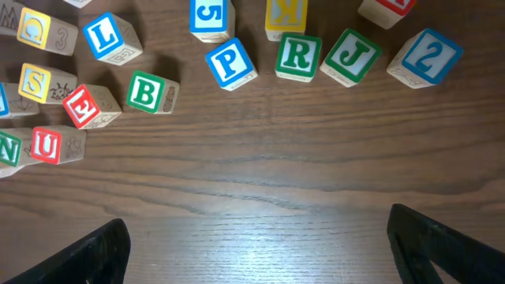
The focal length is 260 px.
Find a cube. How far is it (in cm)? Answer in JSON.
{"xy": [355, 54], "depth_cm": 18.3}
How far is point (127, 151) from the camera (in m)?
0.25
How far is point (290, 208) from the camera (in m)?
0.23
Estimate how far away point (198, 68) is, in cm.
23.4
